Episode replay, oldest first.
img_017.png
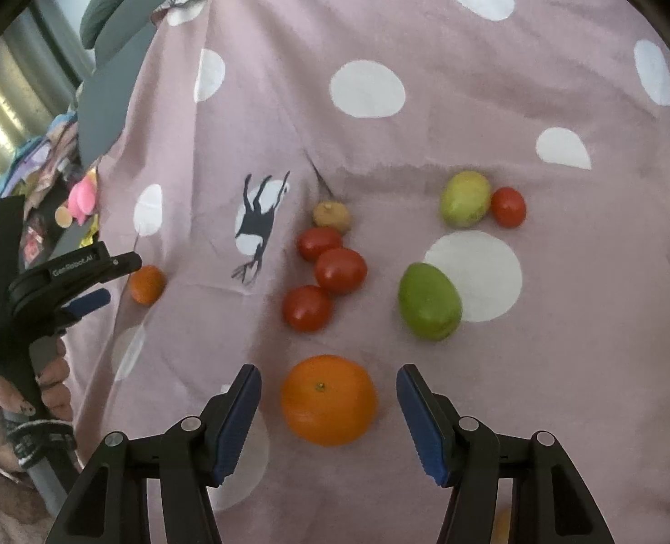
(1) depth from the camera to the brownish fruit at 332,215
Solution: 19.9 cm
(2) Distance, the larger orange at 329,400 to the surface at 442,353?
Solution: 7.1 cm
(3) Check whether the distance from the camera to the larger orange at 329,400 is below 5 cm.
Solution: No
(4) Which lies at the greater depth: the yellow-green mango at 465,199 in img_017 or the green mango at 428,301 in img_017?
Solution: The yellow-green mango
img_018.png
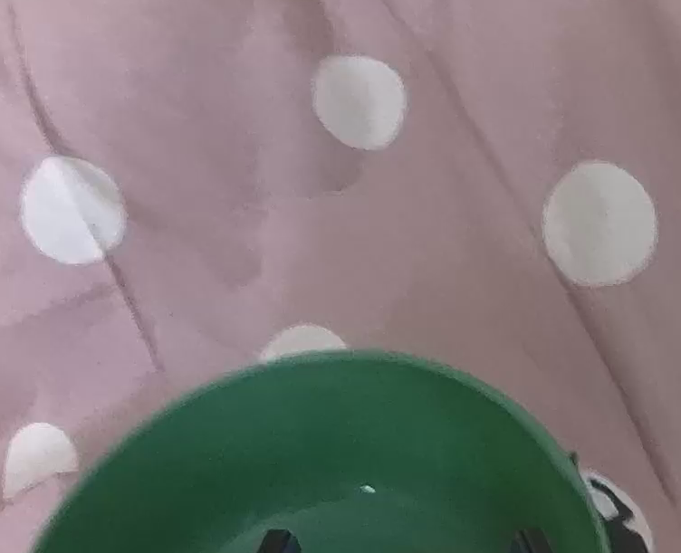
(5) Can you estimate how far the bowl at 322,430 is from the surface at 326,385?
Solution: 2.2 cm
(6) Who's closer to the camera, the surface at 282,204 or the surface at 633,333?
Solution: The surface at 633,333
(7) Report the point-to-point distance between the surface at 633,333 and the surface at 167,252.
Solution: 27.3 cm
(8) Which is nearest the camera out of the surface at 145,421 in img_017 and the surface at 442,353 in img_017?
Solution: The surface at 442,353 in img_017
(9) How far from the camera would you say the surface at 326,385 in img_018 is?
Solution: 21.3 cm
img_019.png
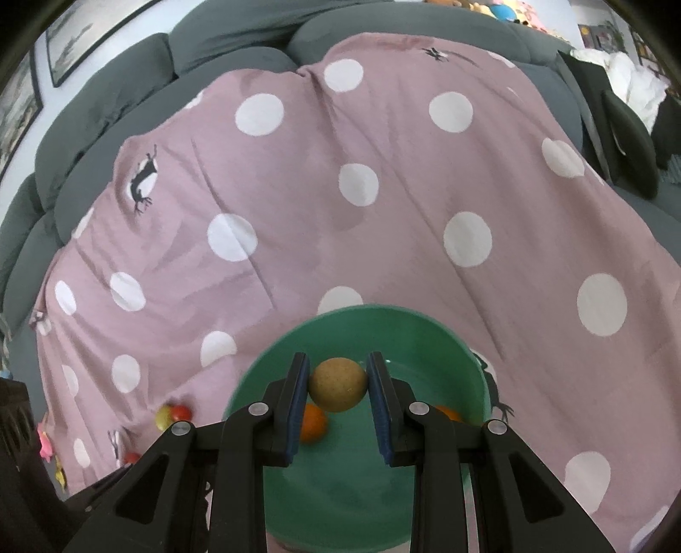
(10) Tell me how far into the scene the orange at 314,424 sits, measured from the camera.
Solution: 21.5 cm
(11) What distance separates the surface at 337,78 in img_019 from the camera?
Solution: 30.3 cm
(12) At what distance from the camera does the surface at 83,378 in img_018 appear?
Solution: 34.7 cm
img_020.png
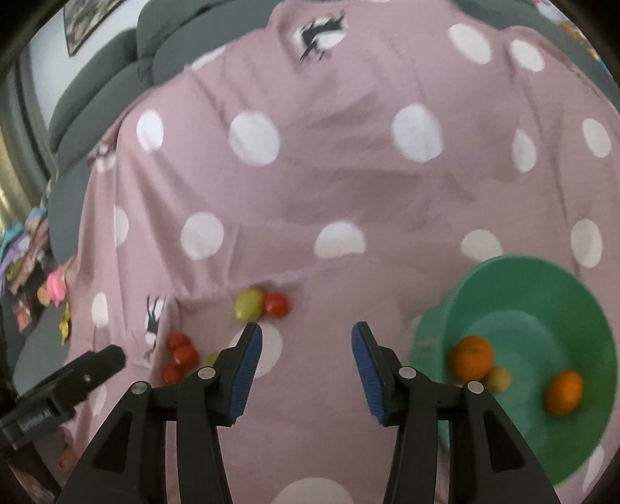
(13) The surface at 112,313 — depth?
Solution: 32.5 cm
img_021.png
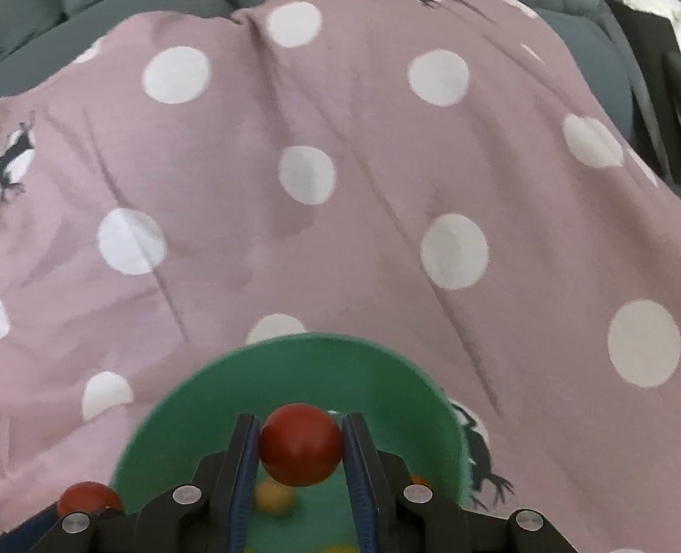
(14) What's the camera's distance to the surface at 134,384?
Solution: 35.1 cm
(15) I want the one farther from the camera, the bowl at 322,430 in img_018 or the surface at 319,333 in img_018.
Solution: The surface at 319,333 in img_018
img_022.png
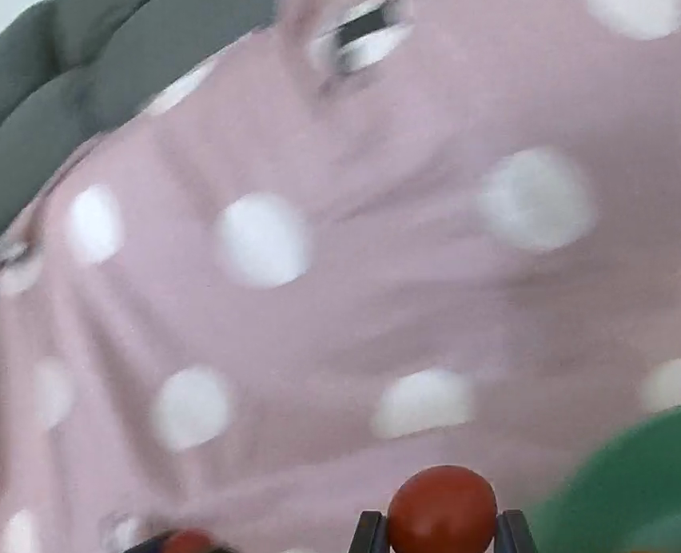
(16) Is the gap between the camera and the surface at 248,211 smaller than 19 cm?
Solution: No
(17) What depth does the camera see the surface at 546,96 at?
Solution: 29.3 cm
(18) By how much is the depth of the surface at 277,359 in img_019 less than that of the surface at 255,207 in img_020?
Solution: 7.6 cm
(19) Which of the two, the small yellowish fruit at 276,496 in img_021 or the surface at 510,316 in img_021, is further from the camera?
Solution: The surface at 510,316 in img_021
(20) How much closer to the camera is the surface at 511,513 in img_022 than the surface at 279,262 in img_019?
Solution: 26.0 cm
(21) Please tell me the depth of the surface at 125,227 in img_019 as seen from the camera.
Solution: 28.6 cm
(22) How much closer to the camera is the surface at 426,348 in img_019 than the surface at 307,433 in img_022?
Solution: 15.6 cm
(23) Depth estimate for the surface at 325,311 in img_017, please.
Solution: 16.1 cm
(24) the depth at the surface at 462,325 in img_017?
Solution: 14.5 cm
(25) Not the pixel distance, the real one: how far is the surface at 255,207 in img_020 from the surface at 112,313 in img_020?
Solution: 33.2 cm
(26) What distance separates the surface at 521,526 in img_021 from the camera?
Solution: 6.2 cm
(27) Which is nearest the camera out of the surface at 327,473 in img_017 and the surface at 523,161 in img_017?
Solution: The surface at 327,473 in img_017
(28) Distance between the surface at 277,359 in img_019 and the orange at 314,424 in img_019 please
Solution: 7.0 cm
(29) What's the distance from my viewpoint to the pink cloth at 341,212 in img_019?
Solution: 36.4 cm
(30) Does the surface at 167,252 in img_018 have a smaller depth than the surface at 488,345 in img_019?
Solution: No
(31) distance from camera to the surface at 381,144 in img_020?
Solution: 24.4 cm
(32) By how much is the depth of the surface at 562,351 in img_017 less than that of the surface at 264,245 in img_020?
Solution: 20.8 cm
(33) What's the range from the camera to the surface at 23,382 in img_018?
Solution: 33.7 cm
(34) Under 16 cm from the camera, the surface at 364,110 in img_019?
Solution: No
